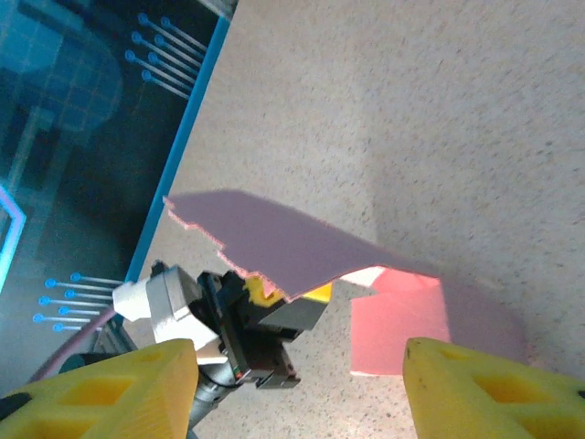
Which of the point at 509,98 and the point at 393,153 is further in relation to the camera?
the point at 393,153

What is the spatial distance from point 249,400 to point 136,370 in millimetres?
406

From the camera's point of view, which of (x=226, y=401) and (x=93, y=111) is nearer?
(x=226, y=401)

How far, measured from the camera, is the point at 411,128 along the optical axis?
366mm

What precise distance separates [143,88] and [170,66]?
0.072 metres

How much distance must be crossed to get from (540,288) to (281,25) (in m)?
0.527

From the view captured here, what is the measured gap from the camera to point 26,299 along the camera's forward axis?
673 mm

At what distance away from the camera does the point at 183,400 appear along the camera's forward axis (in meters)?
0.084

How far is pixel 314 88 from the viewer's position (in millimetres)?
485

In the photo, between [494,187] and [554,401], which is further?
[494,187]

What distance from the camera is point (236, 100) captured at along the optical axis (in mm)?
618

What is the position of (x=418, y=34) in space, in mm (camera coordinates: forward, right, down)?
(388, 136, -207)

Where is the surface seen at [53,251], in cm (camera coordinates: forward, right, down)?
(67.9, -46.0, 5.3)

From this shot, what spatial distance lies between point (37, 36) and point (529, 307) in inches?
30.42

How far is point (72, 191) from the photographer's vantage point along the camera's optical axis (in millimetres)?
673

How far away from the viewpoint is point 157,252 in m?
0.683

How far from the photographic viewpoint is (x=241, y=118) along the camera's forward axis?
592 millimetres

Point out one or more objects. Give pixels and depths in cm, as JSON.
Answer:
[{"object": "paper box", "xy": [274, 240], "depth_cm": 15.2}]
